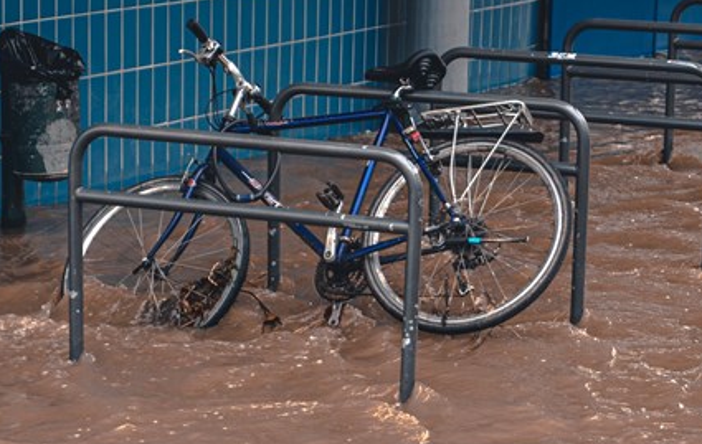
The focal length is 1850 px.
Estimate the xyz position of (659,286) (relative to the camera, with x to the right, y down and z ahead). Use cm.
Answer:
(129, 27, 779)

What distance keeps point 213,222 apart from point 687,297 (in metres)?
1.98

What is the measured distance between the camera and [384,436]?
5743mm

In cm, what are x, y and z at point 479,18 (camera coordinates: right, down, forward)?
(91, -143, 1314)

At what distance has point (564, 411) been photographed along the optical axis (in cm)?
607

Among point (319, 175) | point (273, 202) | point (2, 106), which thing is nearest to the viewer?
point (273, 202)

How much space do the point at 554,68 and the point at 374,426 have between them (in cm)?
850

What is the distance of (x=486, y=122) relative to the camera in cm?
752

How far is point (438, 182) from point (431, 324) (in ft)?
1.79

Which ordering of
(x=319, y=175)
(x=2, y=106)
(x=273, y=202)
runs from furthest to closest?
(x=319, y=175)
(x=2, y=106)
(x=273, y=202)

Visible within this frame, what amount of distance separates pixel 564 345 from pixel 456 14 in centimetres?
527

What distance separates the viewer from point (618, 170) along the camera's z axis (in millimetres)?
10382

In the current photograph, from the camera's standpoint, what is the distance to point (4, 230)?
866 cm

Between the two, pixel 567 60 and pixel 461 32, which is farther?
pixel 461 32

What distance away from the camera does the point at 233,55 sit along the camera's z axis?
34.8 ft

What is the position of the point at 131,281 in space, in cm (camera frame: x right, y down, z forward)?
(-88, 24, 742)

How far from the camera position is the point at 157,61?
9948 millimetres

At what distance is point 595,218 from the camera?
360 inches

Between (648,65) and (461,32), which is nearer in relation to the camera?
(648,65)

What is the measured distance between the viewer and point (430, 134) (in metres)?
7.07

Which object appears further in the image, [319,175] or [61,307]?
[319,175]

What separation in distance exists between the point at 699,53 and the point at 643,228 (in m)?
6.92

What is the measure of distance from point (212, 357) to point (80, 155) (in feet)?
2.86
